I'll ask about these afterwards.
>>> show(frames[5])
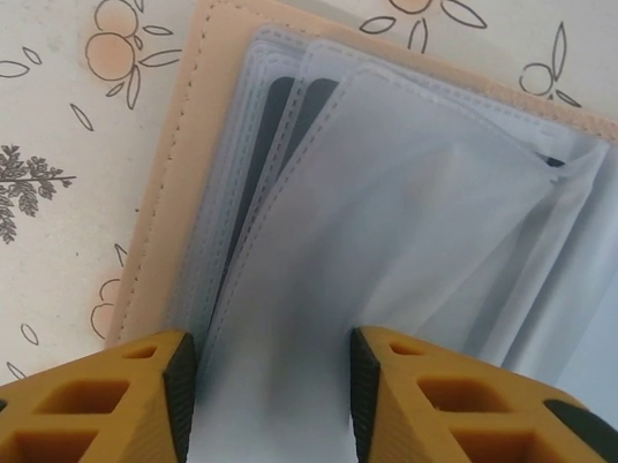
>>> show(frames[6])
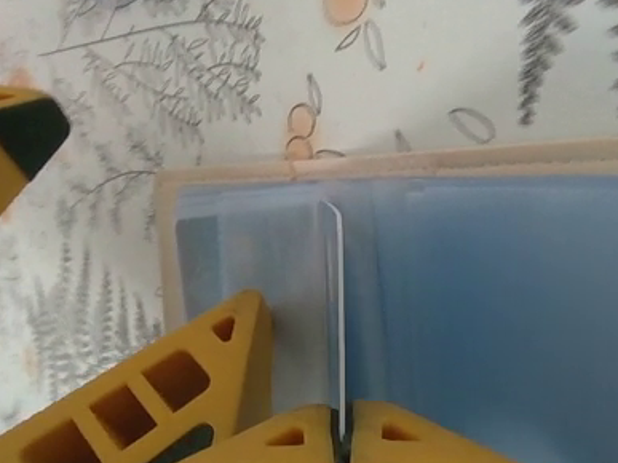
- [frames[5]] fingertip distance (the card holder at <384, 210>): 3.7 cm
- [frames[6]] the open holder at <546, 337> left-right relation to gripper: right
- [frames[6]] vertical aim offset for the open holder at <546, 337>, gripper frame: up: 1.1 cm
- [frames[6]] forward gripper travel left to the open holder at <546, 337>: 1.0 cm
